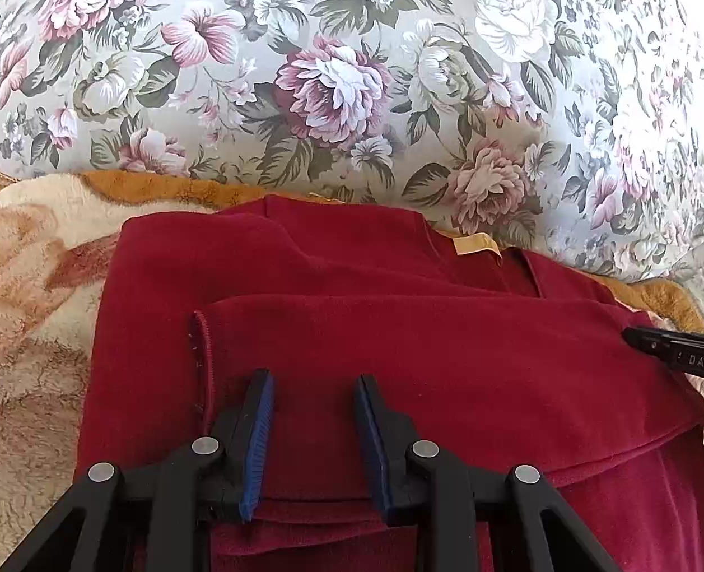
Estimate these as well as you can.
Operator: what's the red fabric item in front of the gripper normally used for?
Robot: It's normally worn as clothing.
Operator: Looking at this photo, what's the depth of the spot at column 588, row 186 (inches)?
Robot: In camera coordinates, the spot at column 588, row 186 has a depth of 11.4 inches.
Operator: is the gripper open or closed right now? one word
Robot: open
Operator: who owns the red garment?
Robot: can't tell from the photo
Operator: Calculate the distance from the spot at column 512, row 305 to the dark red garment at pixel column 427, row 363. Give it in inches.
Robot: The 3D distance between the spot at column 512, row 305 and the dark red garment at pixel column 427, row 363 comes to 3.3 inches.
Operator: what depth is the spot at column 211, row 108 at
Give it in inches.
Robot: Measured from the camera, the spot at column 211, row 108 is 8.4 inches away.
